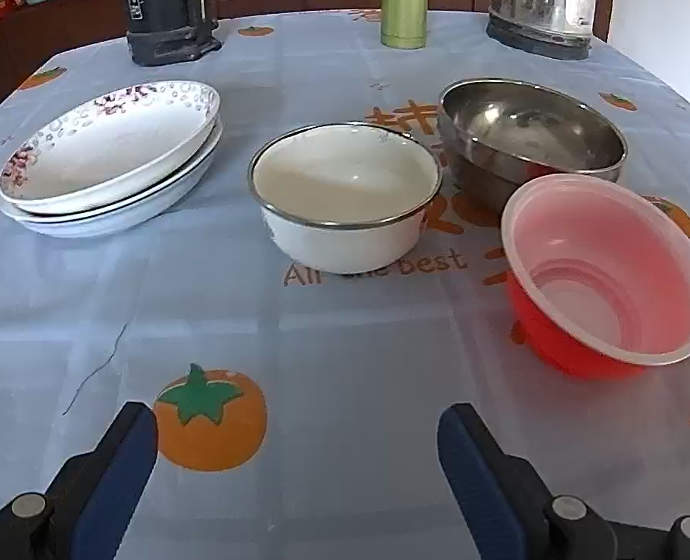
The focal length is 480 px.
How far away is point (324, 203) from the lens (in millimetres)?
288

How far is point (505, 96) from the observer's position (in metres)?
0.316

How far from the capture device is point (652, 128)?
16.54 inches

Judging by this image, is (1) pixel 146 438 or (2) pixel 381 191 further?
(2) pixel 381 191

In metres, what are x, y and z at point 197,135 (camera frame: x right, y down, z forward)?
(-0.091, -0.091, 0.280)

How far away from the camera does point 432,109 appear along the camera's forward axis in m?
0.416

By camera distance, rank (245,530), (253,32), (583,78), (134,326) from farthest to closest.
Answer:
(253,32), (583,78), (134,326), (245,530)

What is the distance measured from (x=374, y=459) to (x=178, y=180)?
7.84 inches

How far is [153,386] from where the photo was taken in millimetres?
210

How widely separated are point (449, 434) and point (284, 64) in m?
0.501

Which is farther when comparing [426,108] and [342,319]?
[426,108]

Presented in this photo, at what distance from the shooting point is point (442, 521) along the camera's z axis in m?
0.167

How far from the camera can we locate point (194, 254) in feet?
0.907

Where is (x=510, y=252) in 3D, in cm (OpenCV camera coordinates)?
(7.0, -1.1, 19.4)

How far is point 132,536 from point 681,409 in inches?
10.41

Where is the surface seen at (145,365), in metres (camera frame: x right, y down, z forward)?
(-0.098, 0.043, 0.219)

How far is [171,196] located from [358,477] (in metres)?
0.207

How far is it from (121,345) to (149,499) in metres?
0.088

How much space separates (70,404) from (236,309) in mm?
101

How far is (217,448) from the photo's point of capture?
0.189 metres

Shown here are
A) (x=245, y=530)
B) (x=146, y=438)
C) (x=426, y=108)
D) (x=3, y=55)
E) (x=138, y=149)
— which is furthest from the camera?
(x=3, y=55)

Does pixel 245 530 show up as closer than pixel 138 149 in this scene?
Yes

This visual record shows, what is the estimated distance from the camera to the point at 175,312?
24.4 cm
